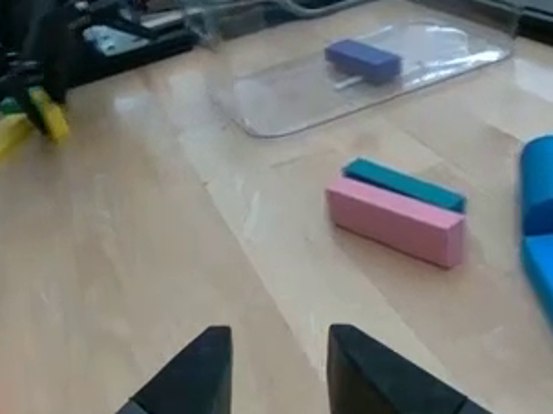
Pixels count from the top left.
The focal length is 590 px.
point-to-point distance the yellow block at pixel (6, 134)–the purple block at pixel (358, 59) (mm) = 318
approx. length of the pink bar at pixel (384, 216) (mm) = 76
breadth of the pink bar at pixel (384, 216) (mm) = 26
